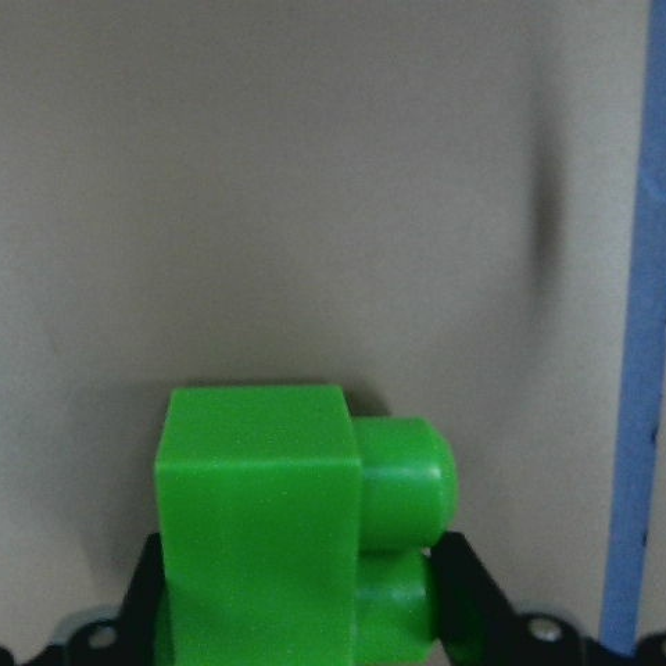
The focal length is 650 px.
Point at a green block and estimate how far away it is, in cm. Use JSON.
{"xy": [286, 493], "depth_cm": 11.7}
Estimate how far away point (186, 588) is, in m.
0.122
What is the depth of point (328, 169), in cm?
13.1
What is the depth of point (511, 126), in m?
0.128
